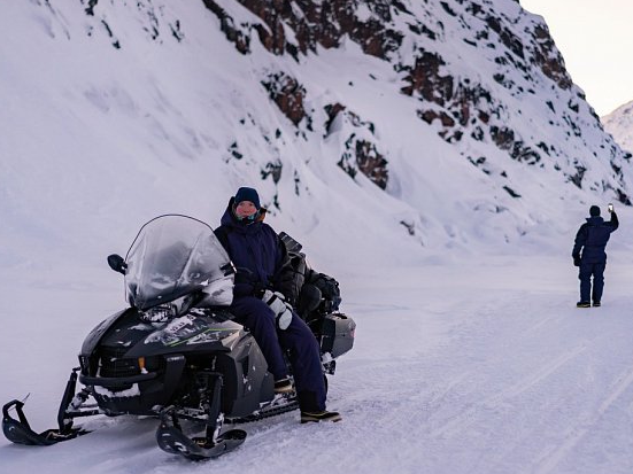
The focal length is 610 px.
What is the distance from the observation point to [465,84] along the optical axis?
4702cm

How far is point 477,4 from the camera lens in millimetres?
62972

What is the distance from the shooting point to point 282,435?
13.9 feet

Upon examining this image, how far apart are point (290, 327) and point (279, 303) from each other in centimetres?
21

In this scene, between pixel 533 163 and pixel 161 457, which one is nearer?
pixel 161 457

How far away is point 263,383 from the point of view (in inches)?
169

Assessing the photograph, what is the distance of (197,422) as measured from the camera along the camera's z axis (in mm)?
4376

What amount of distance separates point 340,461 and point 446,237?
27.4 meters

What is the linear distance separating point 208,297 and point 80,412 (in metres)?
1.14

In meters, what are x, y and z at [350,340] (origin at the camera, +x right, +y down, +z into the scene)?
(0.33, 1.00, 5.83)

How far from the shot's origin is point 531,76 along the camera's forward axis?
6070 cm

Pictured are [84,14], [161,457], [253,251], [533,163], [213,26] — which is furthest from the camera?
[533,163]

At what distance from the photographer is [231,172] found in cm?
2291

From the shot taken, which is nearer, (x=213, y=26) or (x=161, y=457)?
(x=161, y=457)

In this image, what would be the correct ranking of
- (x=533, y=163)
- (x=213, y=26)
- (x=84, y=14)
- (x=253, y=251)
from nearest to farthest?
1. (x=253, y=251)
2. (x=84, y=14)
3. (x=213, y=26)
4. (x=533, y=163)

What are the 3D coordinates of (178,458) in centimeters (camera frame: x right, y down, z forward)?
(-85, 138, 379)

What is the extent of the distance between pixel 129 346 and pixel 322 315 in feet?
7.12

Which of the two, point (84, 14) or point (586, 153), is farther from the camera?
point (586, 153)

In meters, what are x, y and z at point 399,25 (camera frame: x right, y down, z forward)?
(6.38, -16.27, 46.81)

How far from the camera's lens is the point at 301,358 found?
453 cm

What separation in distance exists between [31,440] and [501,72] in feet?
190

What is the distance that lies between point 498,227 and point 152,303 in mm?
30349

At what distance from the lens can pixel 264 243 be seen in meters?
4.84
